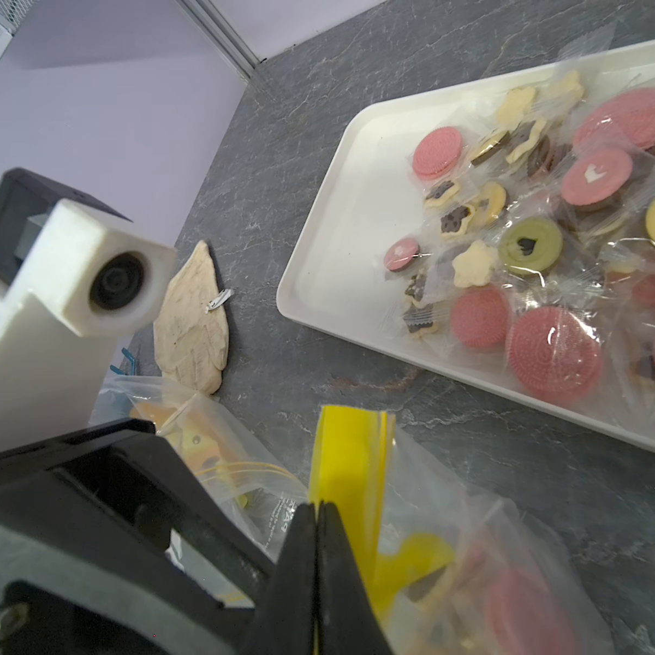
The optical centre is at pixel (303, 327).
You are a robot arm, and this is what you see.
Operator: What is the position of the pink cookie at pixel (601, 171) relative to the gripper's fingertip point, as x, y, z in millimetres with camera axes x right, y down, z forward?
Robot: (151, -122, 96)
